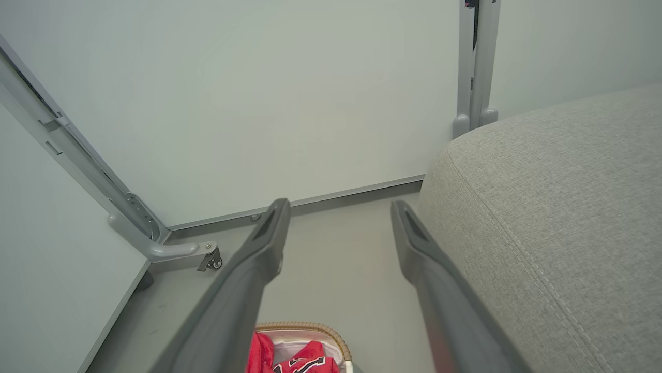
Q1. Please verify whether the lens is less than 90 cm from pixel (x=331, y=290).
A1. yes

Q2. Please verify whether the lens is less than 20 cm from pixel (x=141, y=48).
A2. no

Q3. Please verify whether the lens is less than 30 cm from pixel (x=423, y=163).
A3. no

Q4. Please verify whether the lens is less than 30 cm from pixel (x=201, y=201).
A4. no

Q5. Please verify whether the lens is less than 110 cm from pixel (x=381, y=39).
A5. yes

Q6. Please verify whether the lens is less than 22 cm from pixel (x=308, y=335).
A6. no

